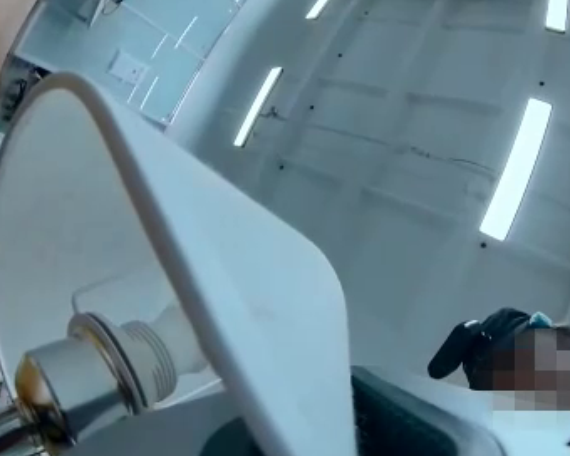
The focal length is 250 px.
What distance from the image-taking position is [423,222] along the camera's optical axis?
7.702 ft

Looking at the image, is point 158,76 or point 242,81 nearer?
point 158,76

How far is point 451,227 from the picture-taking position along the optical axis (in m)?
2.134

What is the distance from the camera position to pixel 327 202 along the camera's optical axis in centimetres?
316.2

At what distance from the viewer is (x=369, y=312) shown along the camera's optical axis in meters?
2.529

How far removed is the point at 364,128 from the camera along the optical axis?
3044 mm

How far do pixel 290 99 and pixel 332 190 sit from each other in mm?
1685

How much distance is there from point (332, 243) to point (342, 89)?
2.265 metres

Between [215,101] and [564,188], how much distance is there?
4.681 metres

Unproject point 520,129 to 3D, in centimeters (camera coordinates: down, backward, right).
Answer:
(-72.6, -120.3, 156.1)

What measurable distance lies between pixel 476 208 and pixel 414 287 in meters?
1.025

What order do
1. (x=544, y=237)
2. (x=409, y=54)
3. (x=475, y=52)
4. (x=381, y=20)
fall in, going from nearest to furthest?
(x=544, y=237) → (x=475, y=52) → (x=409, y=54) → (x=381, y=20)

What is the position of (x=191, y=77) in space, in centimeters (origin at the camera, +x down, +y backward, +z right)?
(-218.8, -353.1, -145.0)

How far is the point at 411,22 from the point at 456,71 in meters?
1.272

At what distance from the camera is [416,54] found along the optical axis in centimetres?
275.5

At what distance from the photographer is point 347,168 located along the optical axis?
10.077 feet

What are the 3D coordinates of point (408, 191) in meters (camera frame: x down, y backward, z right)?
(-0.413, -2.519, 1.321)

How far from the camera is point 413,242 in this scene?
237.9 centimetres

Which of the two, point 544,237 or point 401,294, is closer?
point 544,237

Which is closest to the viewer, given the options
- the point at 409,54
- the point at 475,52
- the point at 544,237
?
the point at 544,237

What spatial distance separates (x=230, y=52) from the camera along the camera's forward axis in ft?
11.966

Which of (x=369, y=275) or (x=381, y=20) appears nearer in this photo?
(x=369, y=275)

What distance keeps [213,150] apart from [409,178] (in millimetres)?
3103
